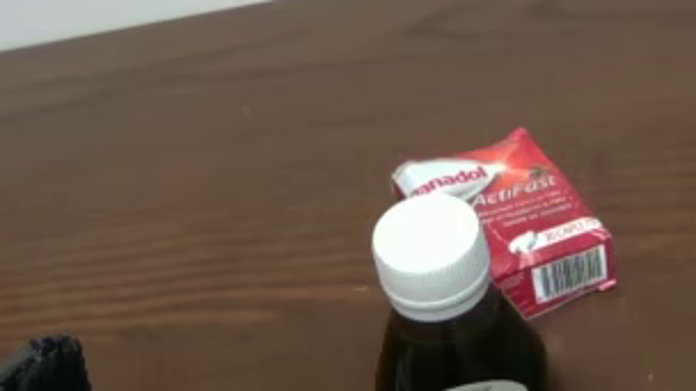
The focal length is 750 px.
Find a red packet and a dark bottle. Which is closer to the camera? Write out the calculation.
Red packet: at (548, 238), depth ≈ 29.4 cm
Dark bottle: at (461, 364), depth ≈ 20.6 cm
Compare the depths: 20.6 < 29.4
Answer: dark bottle
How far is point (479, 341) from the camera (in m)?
0.21
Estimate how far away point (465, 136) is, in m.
0.42
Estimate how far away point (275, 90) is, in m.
0.51
